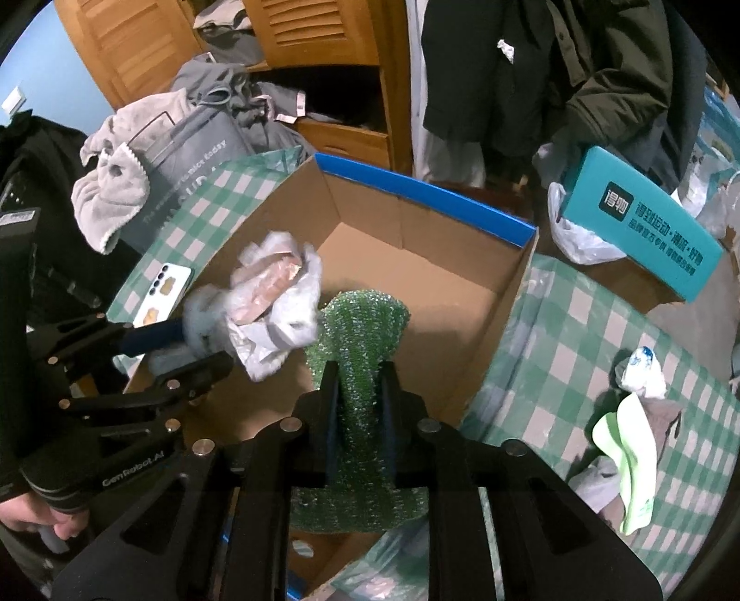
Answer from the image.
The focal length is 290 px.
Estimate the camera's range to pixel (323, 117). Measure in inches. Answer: 31.1 inches from the camera.
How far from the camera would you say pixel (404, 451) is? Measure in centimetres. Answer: Maybe 7.0 centimetres.
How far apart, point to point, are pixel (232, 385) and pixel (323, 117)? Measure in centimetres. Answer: approx 85.4 centimetres
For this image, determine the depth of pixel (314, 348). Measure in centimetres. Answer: I'd say 13.3 centimetres.
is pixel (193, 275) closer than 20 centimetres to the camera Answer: no
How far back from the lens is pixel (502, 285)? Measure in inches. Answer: 10.0 inches, roughly.
